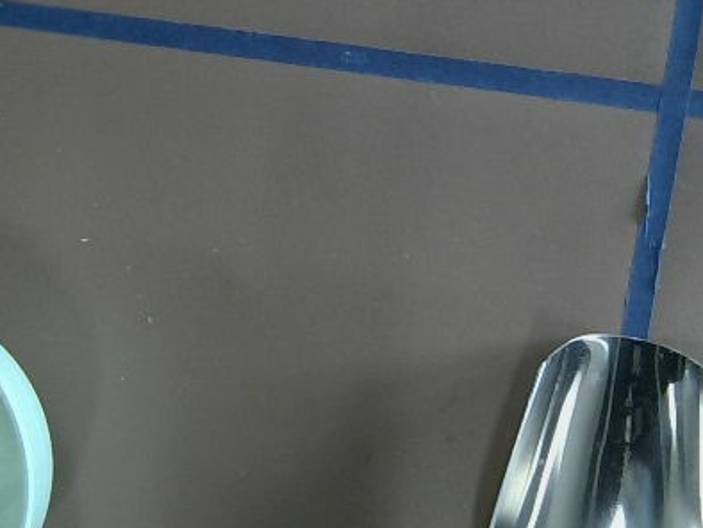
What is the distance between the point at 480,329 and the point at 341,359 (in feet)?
0.180

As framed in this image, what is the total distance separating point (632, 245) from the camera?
12.02 inches

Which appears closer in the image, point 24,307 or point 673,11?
point 673,11

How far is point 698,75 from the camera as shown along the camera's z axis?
30.4 centimetres

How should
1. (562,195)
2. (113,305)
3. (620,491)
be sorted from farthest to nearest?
(113,305) → (562,195) → (620,491)

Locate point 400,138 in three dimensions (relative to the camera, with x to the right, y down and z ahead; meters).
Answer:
(0.019, -0.048, 0.317)

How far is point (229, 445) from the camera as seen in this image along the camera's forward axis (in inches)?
12.70

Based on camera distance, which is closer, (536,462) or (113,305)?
(536,462)

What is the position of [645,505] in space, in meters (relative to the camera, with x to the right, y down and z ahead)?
(0.106, 0.087, 0.287)

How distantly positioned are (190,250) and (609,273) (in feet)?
0.528

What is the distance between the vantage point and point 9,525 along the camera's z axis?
12.56 inches

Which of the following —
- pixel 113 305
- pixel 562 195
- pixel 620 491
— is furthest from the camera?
pixel 113 305

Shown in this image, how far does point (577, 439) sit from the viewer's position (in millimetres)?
294

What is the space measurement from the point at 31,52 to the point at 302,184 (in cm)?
11.8

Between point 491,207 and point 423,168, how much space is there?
0.030 meters

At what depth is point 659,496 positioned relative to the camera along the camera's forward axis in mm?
287

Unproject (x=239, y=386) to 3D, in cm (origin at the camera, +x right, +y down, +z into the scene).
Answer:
(-4.3, 4.8, 32.3)

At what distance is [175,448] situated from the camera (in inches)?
12.80

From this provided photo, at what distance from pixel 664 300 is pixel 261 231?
15.5cm

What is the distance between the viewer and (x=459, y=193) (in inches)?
12.35

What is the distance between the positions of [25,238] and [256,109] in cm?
10.4

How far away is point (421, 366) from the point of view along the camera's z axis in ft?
1.031

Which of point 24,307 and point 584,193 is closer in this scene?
point 584,193
